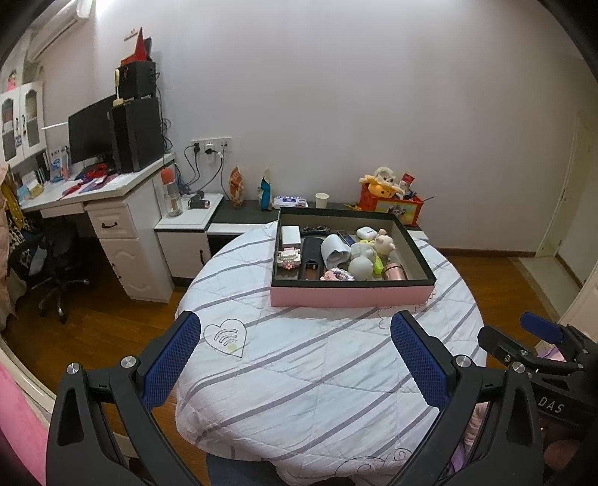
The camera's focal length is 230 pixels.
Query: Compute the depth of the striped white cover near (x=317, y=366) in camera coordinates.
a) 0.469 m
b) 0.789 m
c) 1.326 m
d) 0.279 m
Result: d
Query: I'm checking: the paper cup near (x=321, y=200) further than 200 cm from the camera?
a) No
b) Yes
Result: a
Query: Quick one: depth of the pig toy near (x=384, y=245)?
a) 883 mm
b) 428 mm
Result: b
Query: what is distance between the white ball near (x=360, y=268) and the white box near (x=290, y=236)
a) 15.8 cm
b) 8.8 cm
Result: a
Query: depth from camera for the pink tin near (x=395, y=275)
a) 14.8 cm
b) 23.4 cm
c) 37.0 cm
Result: c
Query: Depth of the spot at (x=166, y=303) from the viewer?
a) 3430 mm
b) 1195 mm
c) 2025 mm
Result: b
